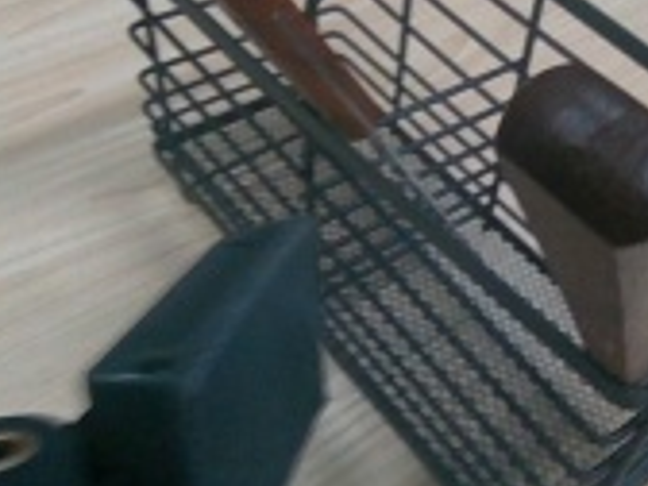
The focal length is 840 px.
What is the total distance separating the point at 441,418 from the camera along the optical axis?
0.897ft

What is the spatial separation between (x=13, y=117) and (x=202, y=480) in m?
0.32

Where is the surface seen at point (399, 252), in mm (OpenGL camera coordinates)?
(29, -4, -318)

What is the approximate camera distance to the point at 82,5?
41.6 centimetres

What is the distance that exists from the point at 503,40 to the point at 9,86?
0.714ft

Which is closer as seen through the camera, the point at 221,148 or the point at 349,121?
the point at 349,121

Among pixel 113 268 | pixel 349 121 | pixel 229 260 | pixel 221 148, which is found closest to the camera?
pixel 229 260

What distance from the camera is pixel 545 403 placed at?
0.904 feet

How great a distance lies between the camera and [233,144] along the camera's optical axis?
34.1cm

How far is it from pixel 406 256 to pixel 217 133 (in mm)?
90

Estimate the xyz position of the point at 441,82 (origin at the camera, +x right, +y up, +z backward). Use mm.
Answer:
(55, 74, -385)

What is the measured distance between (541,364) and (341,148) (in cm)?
14.2

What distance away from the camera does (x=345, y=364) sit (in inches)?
10.51

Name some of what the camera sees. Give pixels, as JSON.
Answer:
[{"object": "basket", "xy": [472, 229]}]

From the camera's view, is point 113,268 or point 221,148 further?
point 221,148

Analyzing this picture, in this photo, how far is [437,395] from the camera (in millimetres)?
280

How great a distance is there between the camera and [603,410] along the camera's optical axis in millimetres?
271

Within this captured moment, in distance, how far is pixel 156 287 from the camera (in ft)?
1.03
